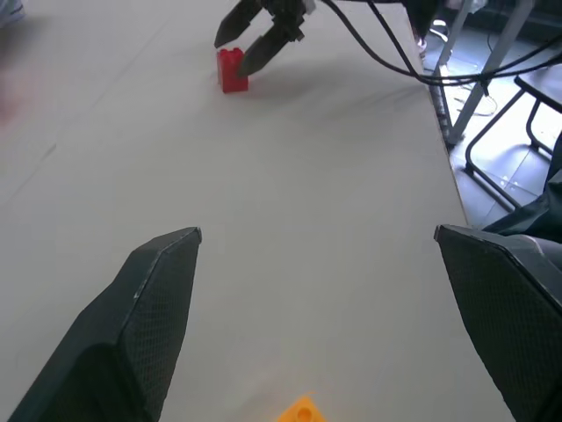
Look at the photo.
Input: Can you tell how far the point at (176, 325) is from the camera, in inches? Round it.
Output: 3
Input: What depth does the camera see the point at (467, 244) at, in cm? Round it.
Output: 8
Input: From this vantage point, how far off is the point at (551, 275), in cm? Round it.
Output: 6
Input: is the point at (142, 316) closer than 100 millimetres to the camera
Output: Yes.
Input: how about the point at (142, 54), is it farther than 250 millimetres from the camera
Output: Yes.
